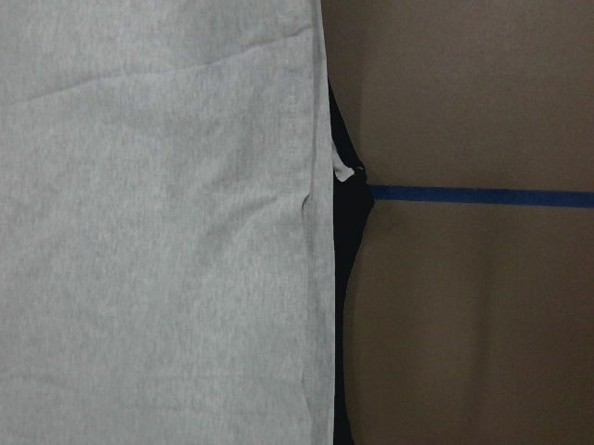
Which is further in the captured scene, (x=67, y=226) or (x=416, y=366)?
(x=67, y=226)

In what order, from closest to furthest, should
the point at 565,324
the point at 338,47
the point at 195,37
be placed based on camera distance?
the point at 565,324
the point at 338,47
the point at 195,37

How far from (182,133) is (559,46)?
0.855 ft

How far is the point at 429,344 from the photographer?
0.276 metres

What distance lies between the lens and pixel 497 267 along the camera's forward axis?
0.272 meters

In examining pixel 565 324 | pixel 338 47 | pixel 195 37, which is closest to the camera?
pixel 565 324

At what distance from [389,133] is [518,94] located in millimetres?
85

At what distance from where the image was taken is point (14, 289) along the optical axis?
0.334 m

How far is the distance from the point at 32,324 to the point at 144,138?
16.8cm

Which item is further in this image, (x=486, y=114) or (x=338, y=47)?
(x=338, y=47)

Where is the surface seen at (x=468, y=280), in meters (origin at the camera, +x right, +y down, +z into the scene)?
(0.109, 0.038, 0.274)

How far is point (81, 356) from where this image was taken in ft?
1.047

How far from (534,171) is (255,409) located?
0.240m

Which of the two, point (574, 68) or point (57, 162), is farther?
point (57, 162)

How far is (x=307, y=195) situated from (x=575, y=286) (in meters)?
0.177

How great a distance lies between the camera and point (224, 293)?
30.2 cm

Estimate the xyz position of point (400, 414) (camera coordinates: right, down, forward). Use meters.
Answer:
(0.066, 0.125, 0.276)

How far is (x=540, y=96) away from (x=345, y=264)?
16.6cm

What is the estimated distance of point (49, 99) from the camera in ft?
1.132

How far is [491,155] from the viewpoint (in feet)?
0.911

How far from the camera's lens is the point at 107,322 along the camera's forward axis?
12.52 inches

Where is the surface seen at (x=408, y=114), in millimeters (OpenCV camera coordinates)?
(75, -72, 290)

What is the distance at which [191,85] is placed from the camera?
1.052 ft
